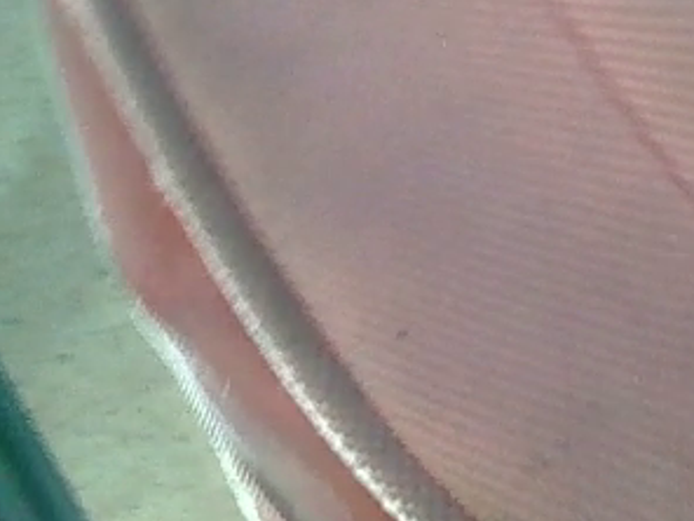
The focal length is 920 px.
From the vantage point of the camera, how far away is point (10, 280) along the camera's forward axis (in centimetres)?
38.2

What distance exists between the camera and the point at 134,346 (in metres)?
0.319

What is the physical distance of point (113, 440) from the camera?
12.90 inches

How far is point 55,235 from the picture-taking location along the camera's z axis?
0.357 meters

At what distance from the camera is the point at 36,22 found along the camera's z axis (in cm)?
37.0

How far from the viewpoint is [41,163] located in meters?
0.365

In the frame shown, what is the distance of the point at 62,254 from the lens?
353mm

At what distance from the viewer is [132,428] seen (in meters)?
0.320
